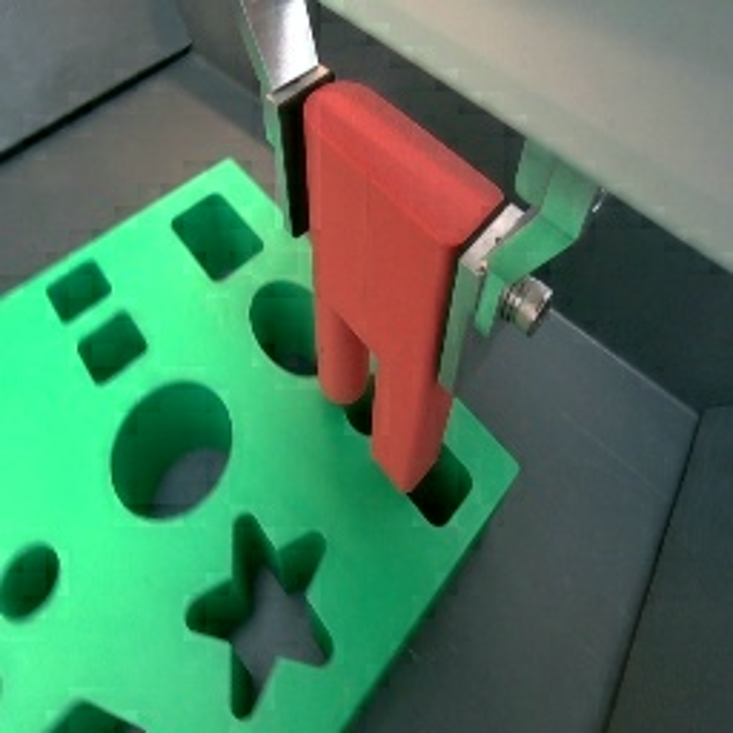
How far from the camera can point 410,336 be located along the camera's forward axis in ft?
0.434

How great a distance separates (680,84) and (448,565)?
0.151 meters

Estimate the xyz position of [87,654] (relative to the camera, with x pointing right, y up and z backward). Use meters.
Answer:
(-0.098, -0.078, -0.160)

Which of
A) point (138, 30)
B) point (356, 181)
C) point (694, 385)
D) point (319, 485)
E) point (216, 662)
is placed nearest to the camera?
point (356, 181)

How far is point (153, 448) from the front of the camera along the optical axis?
22.7cm

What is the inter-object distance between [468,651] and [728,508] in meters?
0.144

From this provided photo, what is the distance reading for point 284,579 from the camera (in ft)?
0.662

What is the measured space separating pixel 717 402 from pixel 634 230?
94 millimetres

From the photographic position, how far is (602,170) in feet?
0.224

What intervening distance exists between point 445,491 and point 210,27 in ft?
1.277

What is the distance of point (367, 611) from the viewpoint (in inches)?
6.72

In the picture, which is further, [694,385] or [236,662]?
[694,385]

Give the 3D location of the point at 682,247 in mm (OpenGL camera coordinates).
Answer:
(180, 49, -245)

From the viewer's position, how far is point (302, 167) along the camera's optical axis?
149 mm

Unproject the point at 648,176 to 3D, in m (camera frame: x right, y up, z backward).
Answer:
(0.042, 0.021, -0.064)

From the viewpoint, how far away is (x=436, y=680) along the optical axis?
20.5 cm

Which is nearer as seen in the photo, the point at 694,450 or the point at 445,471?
the point at 445,471

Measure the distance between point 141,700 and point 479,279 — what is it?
0.506ft

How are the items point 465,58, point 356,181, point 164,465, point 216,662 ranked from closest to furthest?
point 465,58, point 356,181, point 216,662, point 164,465

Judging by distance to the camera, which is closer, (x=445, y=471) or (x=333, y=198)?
(x=333, y=198)

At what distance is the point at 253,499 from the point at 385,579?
0.060m

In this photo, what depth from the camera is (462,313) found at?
0.113m

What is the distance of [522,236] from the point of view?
9.8cm
